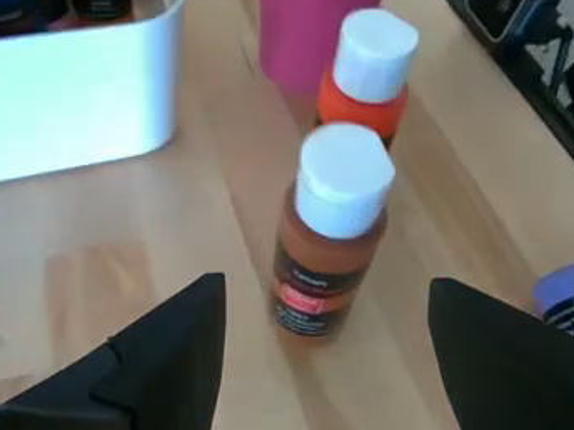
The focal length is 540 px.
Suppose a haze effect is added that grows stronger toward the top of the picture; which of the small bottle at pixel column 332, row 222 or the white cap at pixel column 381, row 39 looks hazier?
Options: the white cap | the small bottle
the white cap
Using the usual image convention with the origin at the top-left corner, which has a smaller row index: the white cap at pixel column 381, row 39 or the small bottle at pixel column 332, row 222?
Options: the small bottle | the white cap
the white cap
